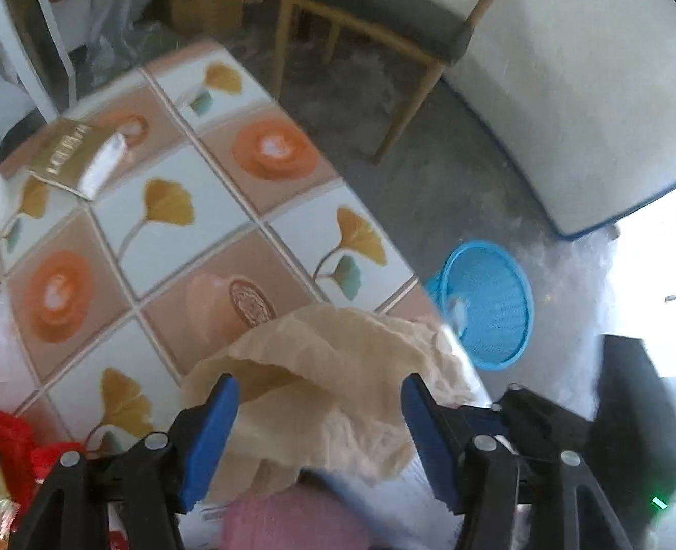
[request] How far does the camera sit from pixel (317,44)?
[reply] 0.980 metres.
[request] Could you estimate how far pixel (124,133) is from the camera?
[reply] 0.203 metres.
[request] From this vantage point, how far off is pixel (495,481)?
[reply] 0.055 metres.
[request] How far is pixel (124,133) away from pixel (286,105)?
[reply] 0.750 metres.
[request] Compare the depth of pixel (301,306) and pixel (286,105); which is closer to the camera?
[reply] Pixel (301,306).
